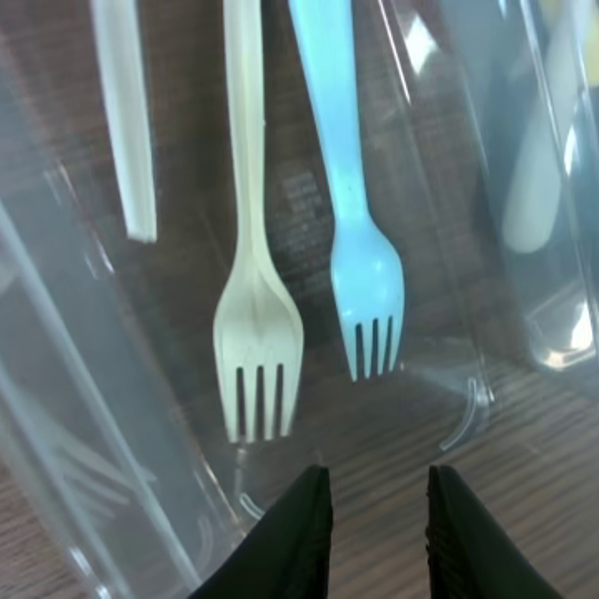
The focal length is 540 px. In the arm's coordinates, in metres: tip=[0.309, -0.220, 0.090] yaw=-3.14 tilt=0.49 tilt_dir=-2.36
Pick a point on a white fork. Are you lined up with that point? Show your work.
White fork: at (258, 335)
Going straight down, the gripper lands at: (286, 376)
Offset right in the picture ≈ -0.009 m
Offset up in the picture ≈ 0.014 m
Picture right, in the arm's axes = (cos(yaw), sin(yaw)) = (cos(-3.14), sin(-3.14)) = (-1.000, -0.002)
Picture up, in the arm's axes = (-sin(yaw), cos(yaw)) = (0.002, -1.000)
Move = offset right · picture right + offset up · picture up = -0.009 · (-1.000, -0.002) + 0.014 · (0.002, -1.000) = (0.009, -0.014) m
Target = tip + move = (0.309, -0.220) + (0.009, -0.014) = (0.318, -0.234) m
Length of the move = √(0.009² + (-0.014)²) = 0.017 m
Lined up (within 0.02 m)? 0.017 < 0.02, so yes
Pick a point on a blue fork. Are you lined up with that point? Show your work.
Blue fork: at (366, 263)
Going straight down, the gripper lands at: (286, 376)
Offset right in the picture ≈ 0.029 m
Offset up in the picture ≈ 0.035 m
Picture right, in the arm's axes = (cos(yaw), sin(yaw)) = (cos(-3.14), sin(-3.14)) = (-1.000, -0.002)
Picture up, in the arm's axes = (-sin(yaw), cos(yaw)) = (0.002, -1.000)
Move = offset right · picture right + offset up · picture up = 0.029 · (-1.000, -0.002) + 0.035 · (0.002, -1.000) = (-0.029, -0.035) m
Target = tip + move = (0.309, -0.220) + (-0.029, -0.035) = (0.280, -0.255) m
Length of the move = √((-0.029)² + (-0.035)²) = 0.045 m
Lined up (within 0.02 m)? 0.045 ≥ 0.02, so no
